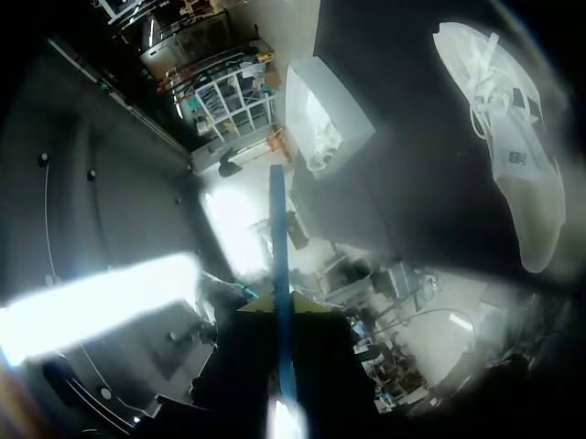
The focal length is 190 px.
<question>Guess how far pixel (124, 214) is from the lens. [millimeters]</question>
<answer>2078 millimeters or so.</answer>
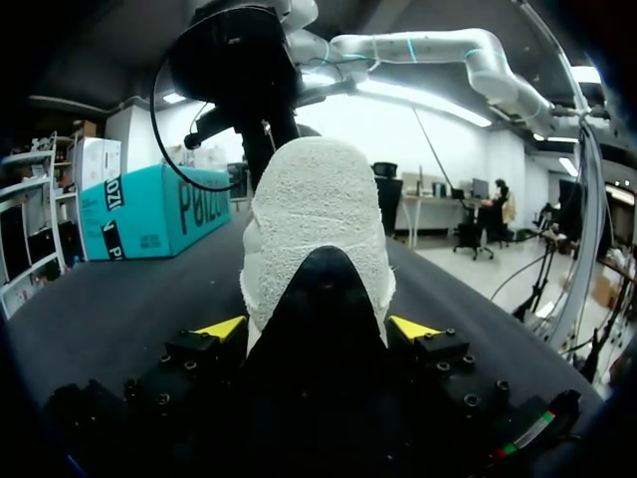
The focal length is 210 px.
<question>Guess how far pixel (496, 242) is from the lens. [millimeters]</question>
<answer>2868 millimeters or so.</answer>
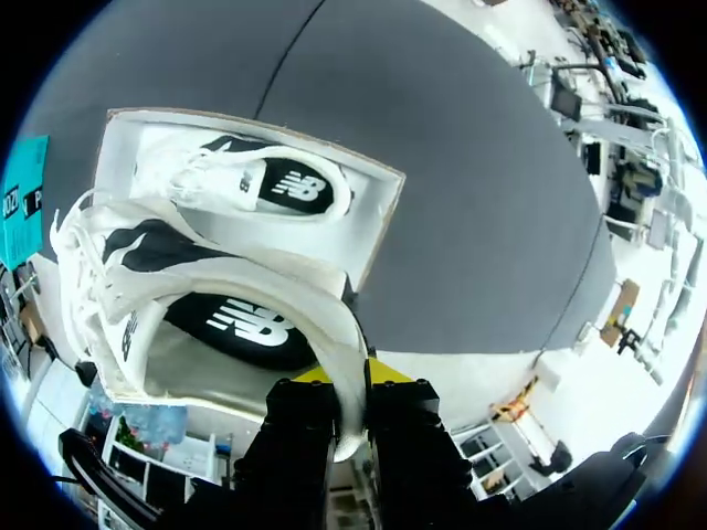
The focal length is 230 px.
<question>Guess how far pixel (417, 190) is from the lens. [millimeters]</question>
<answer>336 millimeters or so.</answer>
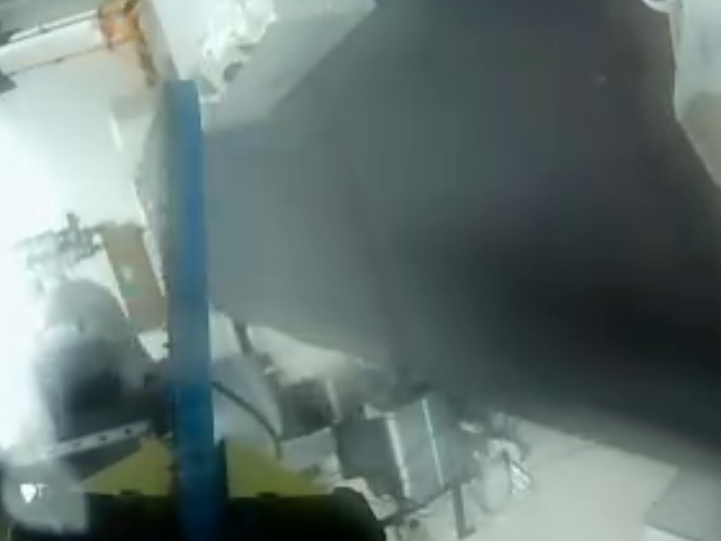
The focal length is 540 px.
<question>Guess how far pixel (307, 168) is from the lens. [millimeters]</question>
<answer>705 millimeters or so.</answer>
